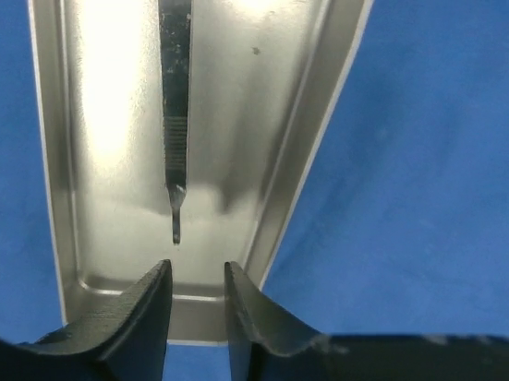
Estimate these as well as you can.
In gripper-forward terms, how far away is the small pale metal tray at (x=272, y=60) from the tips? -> 4.7 cm.
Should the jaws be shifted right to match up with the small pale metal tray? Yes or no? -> Yes.
